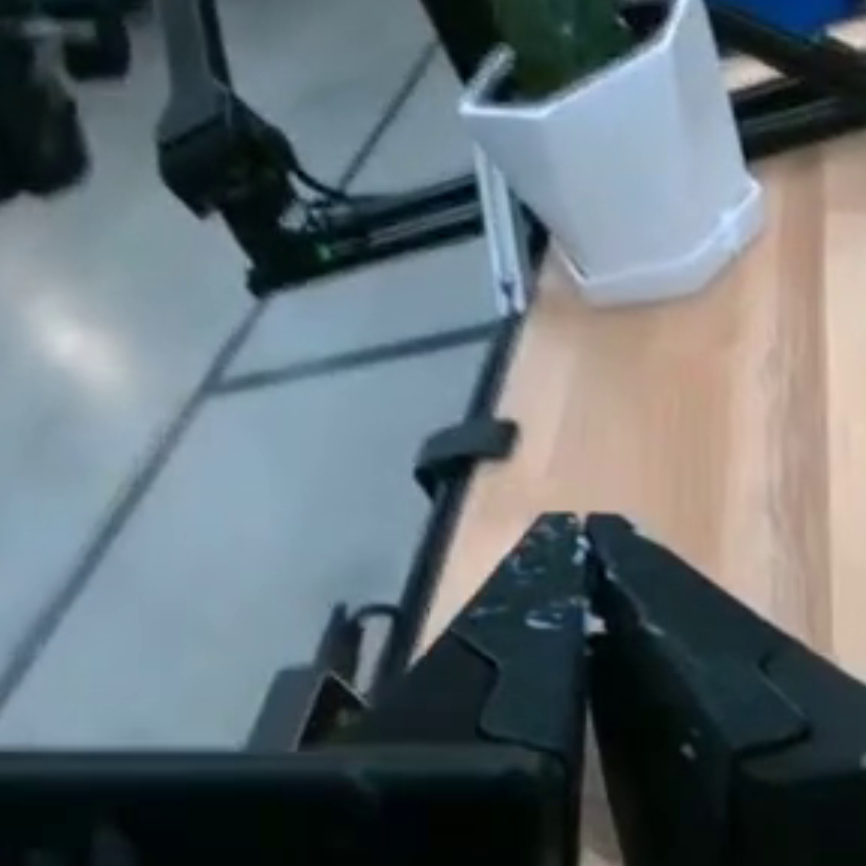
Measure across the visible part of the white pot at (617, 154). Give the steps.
Actual span ≈ 12.5 cm
Edge pixels: (526, 205), (728, 104)
Apparent span = √((728 − 526)² + (205 − 104)²) = 226 px
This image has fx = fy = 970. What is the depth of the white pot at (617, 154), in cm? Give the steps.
Distance from the camera = focal length × actual span ÷ apparent span = 970 × 12.5 ÷ 226 = 53.7 cm
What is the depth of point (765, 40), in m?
0.59
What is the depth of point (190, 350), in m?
2.83
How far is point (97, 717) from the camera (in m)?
1.77
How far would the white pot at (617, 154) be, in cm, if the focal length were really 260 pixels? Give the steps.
Distance from the camera = focal length × actual span ÷ apparent span = 260 × 12.5 ÷ 226 = 14.4 cm
